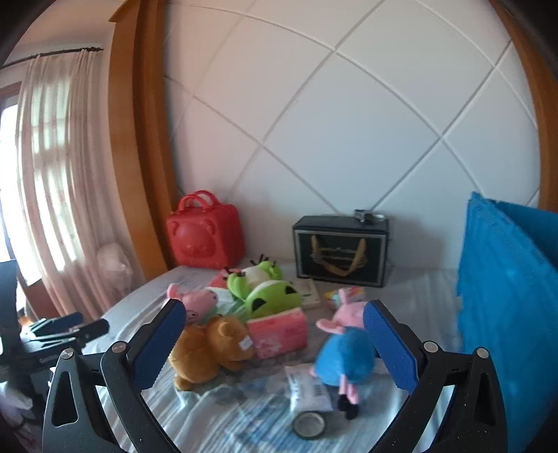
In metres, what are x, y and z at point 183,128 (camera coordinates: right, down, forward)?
(-0.394, -0.467, 0.783)

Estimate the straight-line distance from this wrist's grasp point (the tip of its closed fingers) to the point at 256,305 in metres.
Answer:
0.361

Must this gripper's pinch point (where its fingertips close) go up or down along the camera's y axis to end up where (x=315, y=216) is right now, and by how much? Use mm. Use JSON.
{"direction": "up", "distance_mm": 103}

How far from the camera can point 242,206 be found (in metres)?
0.812

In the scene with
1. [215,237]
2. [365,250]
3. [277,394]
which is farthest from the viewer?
[215,237]

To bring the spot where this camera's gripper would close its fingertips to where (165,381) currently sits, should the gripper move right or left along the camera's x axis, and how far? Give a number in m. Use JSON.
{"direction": "left", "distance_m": 0.240}

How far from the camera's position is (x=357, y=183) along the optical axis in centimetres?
61.6

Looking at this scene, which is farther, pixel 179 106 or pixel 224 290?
pixel 179 106

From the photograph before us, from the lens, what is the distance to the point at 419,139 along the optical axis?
0.482m

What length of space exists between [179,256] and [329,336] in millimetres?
640

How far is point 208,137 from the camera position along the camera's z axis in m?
0.755

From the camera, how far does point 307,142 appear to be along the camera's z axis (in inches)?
24.78

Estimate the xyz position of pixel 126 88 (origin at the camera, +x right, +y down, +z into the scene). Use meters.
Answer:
(-0.685, -0.684, 0.629)

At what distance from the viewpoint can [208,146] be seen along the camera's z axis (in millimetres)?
771

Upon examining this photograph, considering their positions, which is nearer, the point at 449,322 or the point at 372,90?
the point at 449,322

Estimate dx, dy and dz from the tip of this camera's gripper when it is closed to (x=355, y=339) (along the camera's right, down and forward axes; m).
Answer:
(0.134, 0.136, 0.191)

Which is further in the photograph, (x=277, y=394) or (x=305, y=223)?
(x=305, y=223)

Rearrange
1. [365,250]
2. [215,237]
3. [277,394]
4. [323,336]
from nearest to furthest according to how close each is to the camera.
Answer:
1. [277,394]
2. [323,336]
3. [365,250]
4. [215,237]

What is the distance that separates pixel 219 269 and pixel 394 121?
30.23 inches

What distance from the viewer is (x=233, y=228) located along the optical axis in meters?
0.758

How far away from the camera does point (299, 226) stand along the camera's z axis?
623 millimetres

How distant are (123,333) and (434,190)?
1.028 m

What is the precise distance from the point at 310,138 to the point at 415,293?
564mm

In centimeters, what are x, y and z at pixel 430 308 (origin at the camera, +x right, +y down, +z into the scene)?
(40.3, 18.5, 43.5)

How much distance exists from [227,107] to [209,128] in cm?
11.5

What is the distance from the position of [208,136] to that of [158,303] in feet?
2.114

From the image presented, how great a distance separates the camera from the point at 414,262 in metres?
0.618
